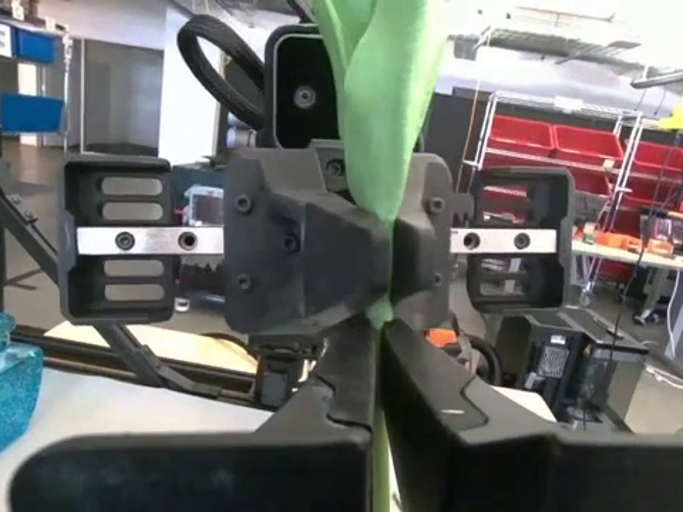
deeper object, the spot at pixel (407, 90) vs the spot at pixel (229, 438) = spot at pixel (407, 90)
excess range of the spot at pixel (635, 425) relative to the spot at pixel (40, 371) (inches) = 72
3D dist the spot at pixel (407, 90) to the spot at pixel (229, 438) (inches) = 3
range delta the spot at pixel (475, 137) minus the spot at pixel (305, 140) (inches) = 142
distance from the spot at pixel (475, 137) to the spot at pixel (591, 221) (inches) = 46
the spot at pixel (591, 221) distance from lens (inches) = 121
